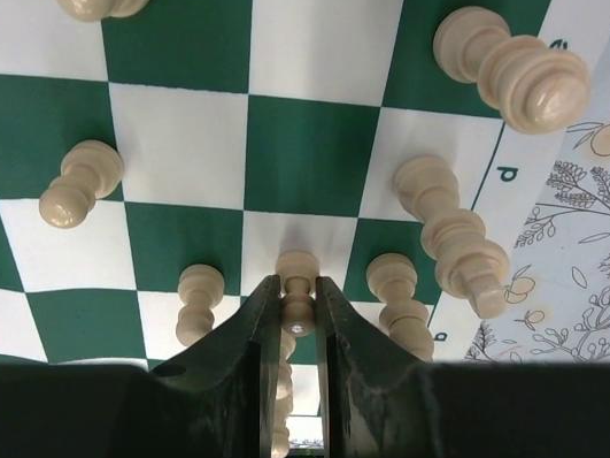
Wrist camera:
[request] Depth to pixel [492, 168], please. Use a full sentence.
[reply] Measured from the camera, pixel [492, 168] is 0.139 m away.
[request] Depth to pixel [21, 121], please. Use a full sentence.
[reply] Measured from the camera, pixel [21, 121] is 0.122 m away.
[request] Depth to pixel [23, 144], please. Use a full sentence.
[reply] Measured from the camera, pixel [23, 144] is 0.125 m away.
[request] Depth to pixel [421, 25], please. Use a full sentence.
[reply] Measured from the camera, pixel [421, 25] is 0.115 m away.
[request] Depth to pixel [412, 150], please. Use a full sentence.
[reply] Measured from the camera, pixel [412, 150] is 0.134 m away.
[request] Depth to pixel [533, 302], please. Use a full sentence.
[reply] Measured from the camera, pixel [533, 302] is 0.176 m away.
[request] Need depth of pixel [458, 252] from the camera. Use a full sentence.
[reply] The distance between the camera and pixel [458, 252] comes out to 0.101 m.
